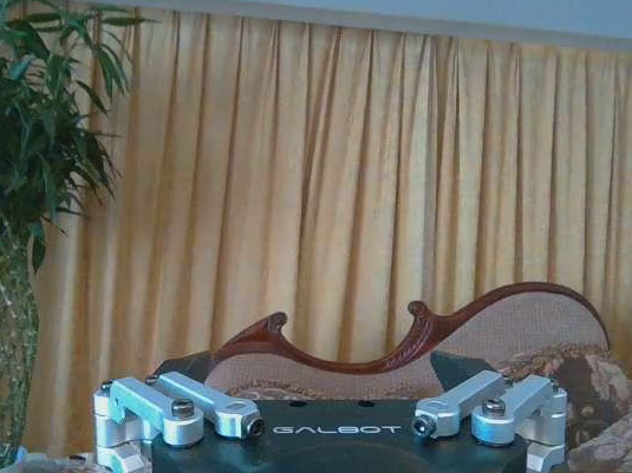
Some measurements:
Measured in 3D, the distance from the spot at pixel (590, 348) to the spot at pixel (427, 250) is 0.91 m.
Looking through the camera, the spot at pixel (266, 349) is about 1.79 m away.
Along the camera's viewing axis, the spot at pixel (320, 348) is 2.36 m out.
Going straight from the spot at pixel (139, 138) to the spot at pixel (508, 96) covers 1.97 m.
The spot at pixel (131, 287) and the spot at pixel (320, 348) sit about 1.00 m from each other.
